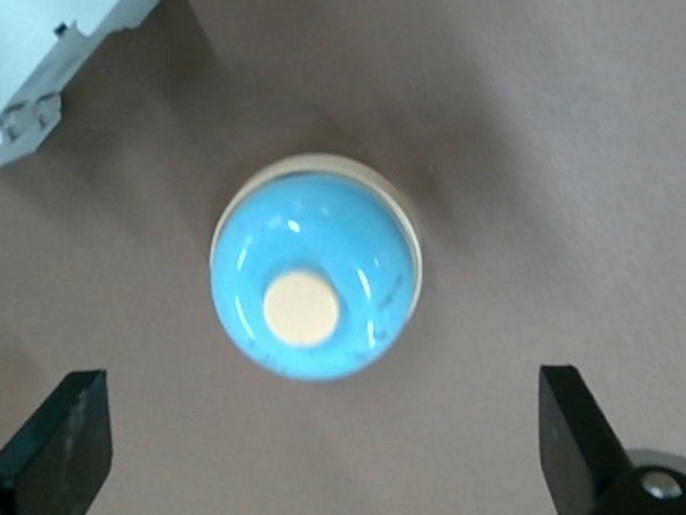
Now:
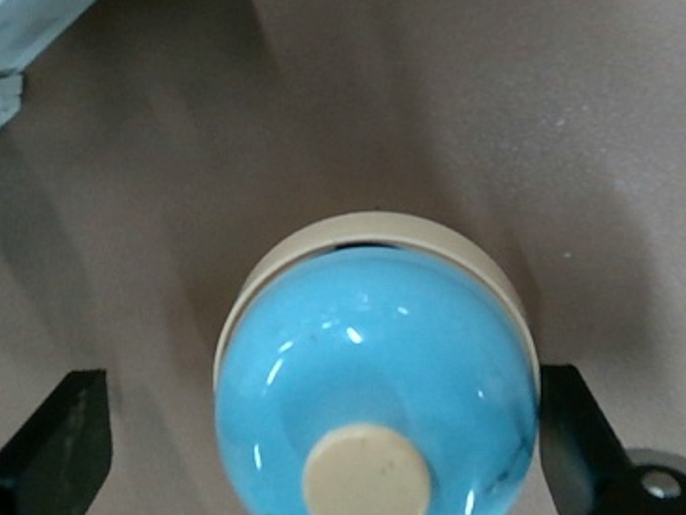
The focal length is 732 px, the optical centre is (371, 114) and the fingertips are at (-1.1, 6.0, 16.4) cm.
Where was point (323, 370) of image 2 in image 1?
[273, 248]
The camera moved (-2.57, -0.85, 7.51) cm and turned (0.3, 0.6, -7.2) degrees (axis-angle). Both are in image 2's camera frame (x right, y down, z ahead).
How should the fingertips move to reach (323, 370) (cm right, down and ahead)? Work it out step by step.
In image 1: (273, 248)
Lens distortion: small
With the camera's turn undone = (273, 248) rotated by (-0.3, -0.6, 7.2) degrees = (249, 238)
Disparity in y = 238 - 370 = -132 px
Pixels from centre = 238 - 114 = 124 px
Depth = (focal length * move down - pixels from centre * move ahead) / disparity = (732 * (-0.85) - 124 * 7.51) / (-132) = (-622.2 - 931.24) / (-132) = -1553.44 / (-132) = 11.8 cm
Right of the camera = (x - centre x) * depth / focal length = (323 - 371) * 11.8 / 732 = -0.8 cm
Down from the camera = (y - centre y) * depth / focal length = (370 - 114) * 11.8 / 732 = 4.1 cm
Offset = (right, down, depth) - fingertips = (-0.8, 4.1, 11.8) - (-1.1, 6.0, 16.4) = (0.3, -1.9, -4.6) cm
Would closing now pinch that exact spot? no
